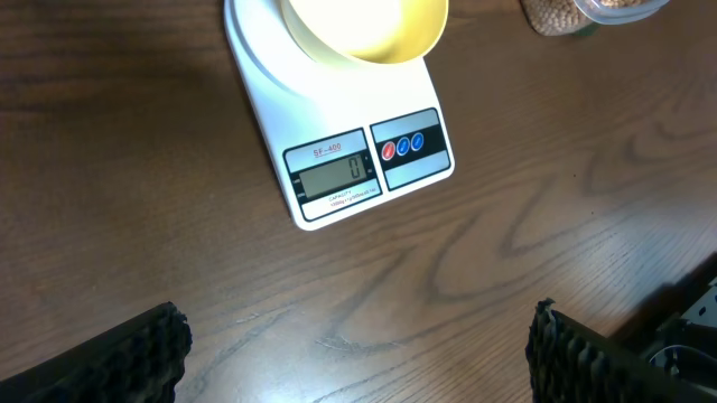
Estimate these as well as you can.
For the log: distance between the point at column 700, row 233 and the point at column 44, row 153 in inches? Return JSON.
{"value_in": 28.0}
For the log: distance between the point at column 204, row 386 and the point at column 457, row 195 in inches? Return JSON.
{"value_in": 10.0}
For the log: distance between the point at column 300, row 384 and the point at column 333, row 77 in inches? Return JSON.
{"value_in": 9.0}
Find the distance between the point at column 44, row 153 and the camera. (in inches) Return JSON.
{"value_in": 8.8}
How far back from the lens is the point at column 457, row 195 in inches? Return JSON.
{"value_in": 13.4}
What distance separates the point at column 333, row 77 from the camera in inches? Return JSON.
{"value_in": 10.5}
